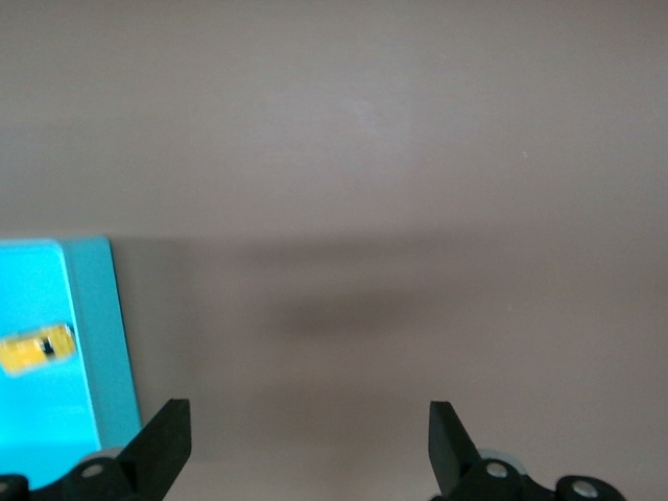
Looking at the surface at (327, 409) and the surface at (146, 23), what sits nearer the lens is the surface at (146, 23).
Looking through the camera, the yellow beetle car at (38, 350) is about 52.0 centimeters away.
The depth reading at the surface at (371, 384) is 55.9 centimeters.
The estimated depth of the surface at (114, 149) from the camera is 50.2 centimeters.
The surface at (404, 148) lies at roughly 49.2 centimeters from the camera.
